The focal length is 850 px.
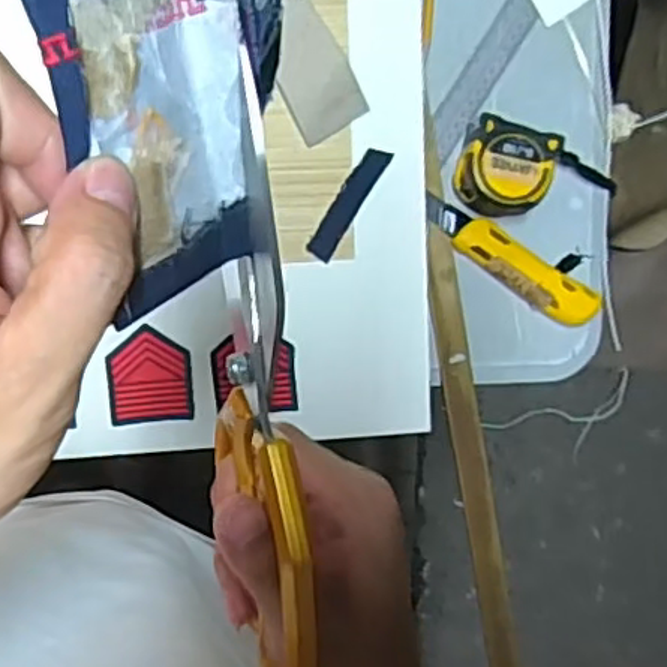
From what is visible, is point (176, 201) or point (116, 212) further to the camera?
point (176, 201)

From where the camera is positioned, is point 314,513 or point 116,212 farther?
point 314,513

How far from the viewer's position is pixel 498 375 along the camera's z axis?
723 mm

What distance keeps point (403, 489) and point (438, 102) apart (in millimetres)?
908

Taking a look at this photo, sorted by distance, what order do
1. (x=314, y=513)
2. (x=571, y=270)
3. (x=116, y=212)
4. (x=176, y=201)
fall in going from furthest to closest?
1. (x=571, y=270)
2. (x=314, y=513)
3. (x=176, y=201)
4. (x=116, y=212)

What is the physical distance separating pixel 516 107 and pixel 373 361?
227 millimetres

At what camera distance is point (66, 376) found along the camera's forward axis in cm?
18.5

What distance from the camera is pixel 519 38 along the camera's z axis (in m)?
0.710

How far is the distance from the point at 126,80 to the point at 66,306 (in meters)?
0.060

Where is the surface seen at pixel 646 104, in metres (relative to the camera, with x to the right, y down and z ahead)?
(0.287, -0.213, 0.884)

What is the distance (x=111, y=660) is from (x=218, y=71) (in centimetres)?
25.7

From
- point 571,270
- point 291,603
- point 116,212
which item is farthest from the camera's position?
point 571,270

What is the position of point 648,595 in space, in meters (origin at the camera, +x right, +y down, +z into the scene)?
(0.566, 0.490, 1.651)

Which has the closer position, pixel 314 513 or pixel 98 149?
pixel 98 149

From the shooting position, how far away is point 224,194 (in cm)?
24.8

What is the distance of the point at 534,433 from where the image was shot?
150.8cm

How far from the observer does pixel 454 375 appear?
703 millimetres

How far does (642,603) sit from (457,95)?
1262 mm

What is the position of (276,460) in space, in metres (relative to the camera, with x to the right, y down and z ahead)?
(-0.019, 0.042, 0.272)

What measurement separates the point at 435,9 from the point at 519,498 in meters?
1.045

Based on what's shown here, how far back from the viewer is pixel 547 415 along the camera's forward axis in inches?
59.20

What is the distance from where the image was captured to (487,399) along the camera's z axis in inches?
58.34

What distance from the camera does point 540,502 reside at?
1543 millimetres
